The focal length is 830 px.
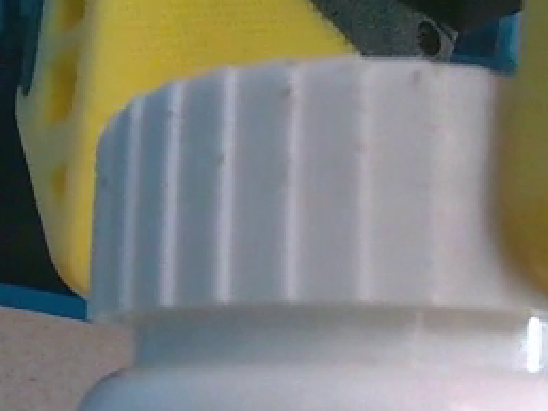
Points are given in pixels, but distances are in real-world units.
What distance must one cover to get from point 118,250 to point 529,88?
0.095ft

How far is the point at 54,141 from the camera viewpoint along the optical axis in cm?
10.8

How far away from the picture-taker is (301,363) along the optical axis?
0.162 feet

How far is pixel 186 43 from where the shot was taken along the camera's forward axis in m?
0.112

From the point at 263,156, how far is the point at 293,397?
14 millimetres

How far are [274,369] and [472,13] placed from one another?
0.108 metres

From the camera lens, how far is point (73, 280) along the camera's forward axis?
0.100 m

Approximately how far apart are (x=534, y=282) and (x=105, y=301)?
0.029 metres

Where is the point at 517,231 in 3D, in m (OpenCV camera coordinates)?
(0.015, 0.002, 0.051)

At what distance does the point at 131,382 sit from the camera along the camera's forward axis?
5.4 centimetres

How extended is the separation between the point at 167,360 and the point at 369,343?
0.014 metres

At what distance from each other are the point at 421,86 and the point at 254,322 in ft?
0.057

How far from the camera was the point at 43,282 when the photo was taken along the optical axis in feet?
2.561

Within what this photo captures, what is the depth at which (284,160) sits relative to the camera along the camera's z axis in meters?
0.050

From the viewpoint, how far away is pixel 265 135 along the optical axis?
0.167 feet

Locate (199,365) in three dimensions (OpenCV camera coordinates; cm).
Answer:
(-0.5, 1.0, 5.2)

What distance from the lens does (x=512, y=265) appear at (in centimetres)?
5.1

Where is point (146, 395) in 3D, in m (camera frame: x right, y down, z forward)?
(-0.008, 0.012, 0.052)
